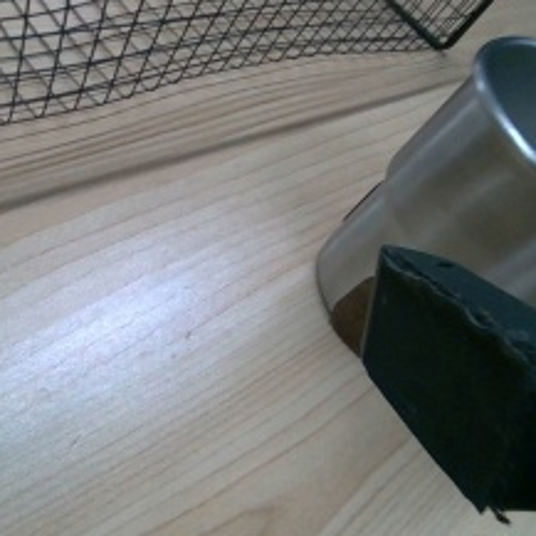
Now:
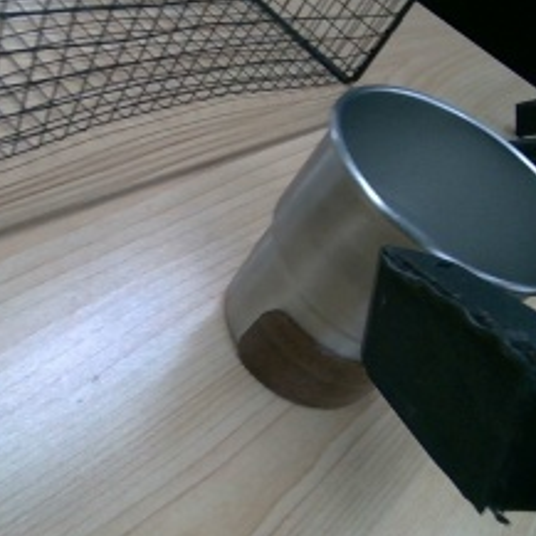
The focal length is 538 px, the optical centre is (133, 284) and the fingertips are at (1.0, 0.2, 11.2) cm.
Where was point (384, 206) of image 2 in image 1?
out of view
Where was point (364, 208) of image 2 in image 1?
[512, 164]
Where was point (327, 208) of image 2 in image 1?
[462, 164]
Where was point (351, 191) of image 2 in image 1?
[499, 145]
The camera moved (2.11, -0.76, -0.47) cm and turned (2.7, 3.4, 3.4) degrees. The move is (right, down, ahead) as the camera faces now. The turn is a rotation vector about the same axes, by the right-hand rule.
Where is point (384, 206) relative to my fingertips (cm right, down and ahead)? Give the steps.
Same point in image 1: out of view, so can't triangulate
Depth ≈ 12.9 cm
Right of the camera = (x - centre x) × depth / focal length = (384 - 133) × 12.9 / 538 = 6.0 cm
Down from the camera = (y - centre y) × depth / focal length = (206 - 284) × 12.9 / 538 = -1.9 cm
From the fingertips = (right, down, depth) - fingertips = (6.0, -1.9, 12.9) - (1.0, 0.2, 11.2) = (5.0, -2.1, 1.7) cm
Between the fingers? no
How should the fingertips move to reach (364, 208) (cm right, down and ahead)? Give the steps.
Same point in image 1: (512, 164)
Lens distortion: small
Corrected for the turn = (512, 164) rotated by (-2.7, -3.4, -3.4) degrees = (456, 174)
Shift in x = 456 - 364 = 92 px
Pixels from centre = 456 - 133 = 323 px
Depth = (focal length × move right - pixels from centre × move ahead) / shift = (538 × 2.11 - 323 × (-0.47)) / 92 = (1135.18 - (-151.81)) / 92 = 1286.99 / 92 = 14.0 cm
Right of the camera = (x - centre x) × depth / focal length = (364 - 133) × 14.0 / 538 = 6.0 cm
Down from the camera = (y - centre y) × depth / focal length = (208 - 284) × 14.0 / 538 = -2.0 cm
From the fingertips = (right, down, depth) - fingertips = (6.0, -2.0, 14.0) - (1.0, 0.2, 11.2) = (5.0, -2.2, 2.8) cm
Between the fingers? no
